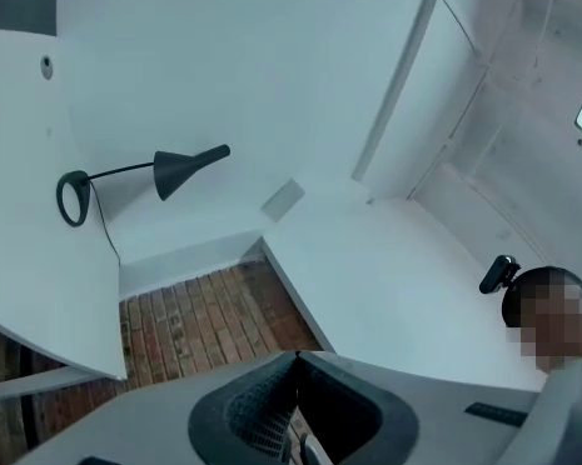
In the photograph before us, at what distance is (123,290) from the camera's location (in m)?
0.62

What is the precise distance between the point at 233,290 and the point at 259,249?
0.25m

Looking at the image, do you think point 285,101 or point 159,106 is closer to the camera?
point 159,106

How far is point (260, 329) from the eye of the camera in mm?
695

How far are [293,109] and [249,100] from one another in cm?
18.4

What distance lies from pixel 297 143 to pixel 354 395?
2.960ft

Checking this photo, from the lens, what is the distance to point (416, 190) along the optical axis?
158.7 centimetres

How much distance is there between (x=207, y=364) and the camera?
0.55 m

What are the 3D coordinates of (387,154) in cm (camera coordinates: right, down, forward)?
(59.3, -50.3, 108.2)

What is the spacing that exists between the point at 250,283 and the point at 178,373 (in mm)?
484

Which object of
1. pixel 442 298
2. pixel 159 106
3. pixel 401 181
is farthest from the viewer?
pixel 401 181

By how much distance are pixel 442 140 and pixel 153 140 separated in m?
1.89

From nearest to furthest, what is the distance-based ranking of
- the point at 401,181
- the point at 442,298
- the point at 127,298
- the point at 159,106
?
the point at 159,106 → the point at 127,298 → the point at 442,298 → the point at 401,181

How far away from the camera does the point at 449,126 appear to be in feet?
3.85

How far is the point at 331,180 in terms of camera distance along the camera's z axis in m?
1.05

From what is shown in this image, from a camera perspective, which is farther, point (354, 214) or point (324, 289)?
point (354, 214)

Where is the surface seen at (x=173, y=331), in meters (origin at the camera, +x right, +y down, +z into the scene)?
(-0.466, 0.376, 0.605)

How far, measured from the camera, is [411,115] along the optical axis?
3.062ft

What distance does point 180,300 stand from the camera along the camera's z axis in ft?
2.32

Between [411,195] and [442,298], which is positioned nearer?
[442,298]

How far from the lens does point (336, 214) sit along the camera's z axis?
1.10 metres

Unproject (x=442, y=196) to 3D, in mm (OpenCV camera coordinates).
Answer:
(1353, -362, 1436)

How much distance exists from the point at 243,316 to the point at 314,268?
1.223 ft
